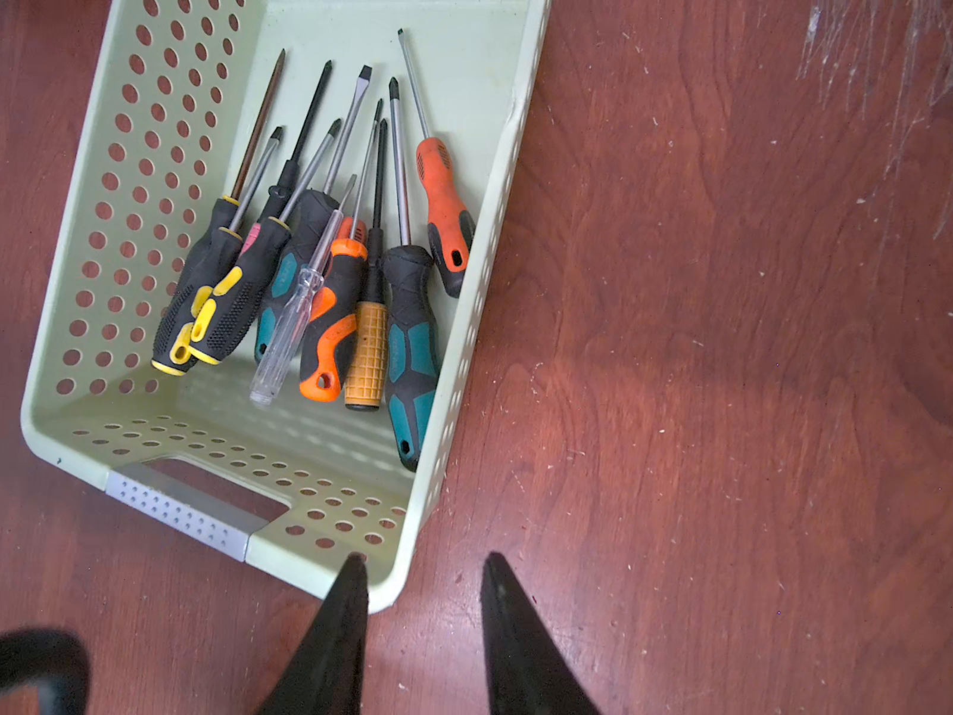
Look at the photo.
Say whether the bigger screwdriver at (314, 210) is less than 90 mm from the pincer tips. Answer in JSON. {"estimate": false}
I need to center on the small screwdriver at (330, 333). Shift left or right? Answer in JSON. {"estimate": "left"}
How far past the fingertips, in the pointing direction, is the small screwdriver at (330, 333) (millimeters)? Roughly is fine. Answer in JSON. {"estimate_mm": 120}
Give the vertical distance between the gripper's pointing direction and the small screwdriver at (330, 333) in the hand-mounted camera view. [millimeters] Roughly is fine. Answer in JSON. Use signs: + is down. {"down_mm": -6}
